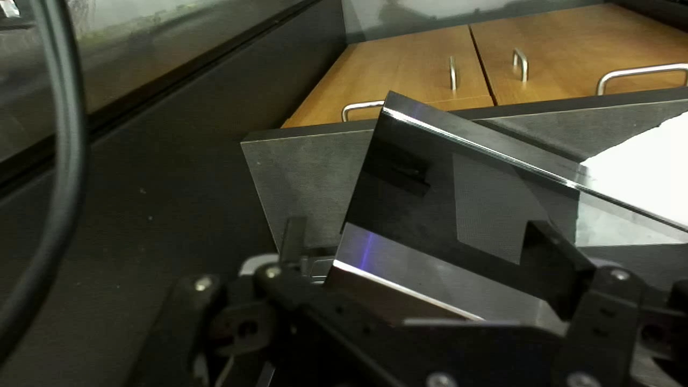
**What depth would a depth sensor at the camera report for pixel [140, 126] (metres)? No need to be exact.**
0.39

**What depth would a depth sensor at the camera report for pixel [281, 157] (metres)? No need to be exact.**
0.58

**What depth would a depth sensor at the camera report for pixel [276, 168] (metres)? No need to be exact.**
0.59

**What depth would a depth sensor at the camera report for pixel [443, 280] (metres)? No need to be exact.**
0.24

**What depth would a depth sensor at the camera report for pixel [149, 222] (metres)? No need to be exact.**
0.39

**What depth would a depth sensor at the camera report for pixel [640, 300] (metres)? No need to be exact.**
0.11

